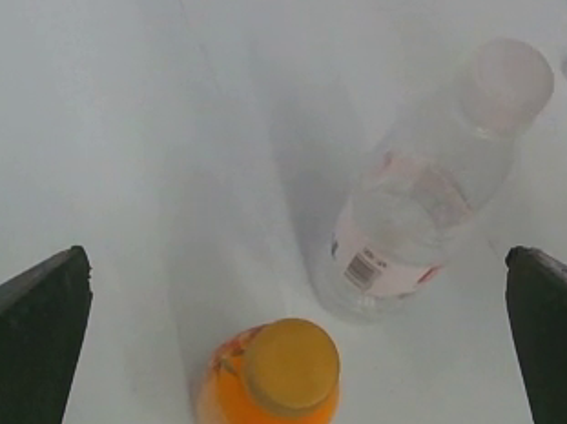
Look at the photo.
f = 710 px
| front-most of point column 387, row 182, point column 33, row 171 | Point column 387, row 182 |
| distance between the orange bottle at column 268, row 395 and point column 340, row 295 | 12 cm |
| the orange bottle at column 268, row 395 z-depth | 30 cm |
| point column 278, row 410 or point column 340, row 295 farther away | Point column 340, row 295 |
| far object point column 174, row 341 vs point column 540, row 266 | Point column 174, row 341 |
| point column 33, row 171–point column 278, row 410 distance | 23 cm |
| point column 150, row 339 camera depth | 41 cm |
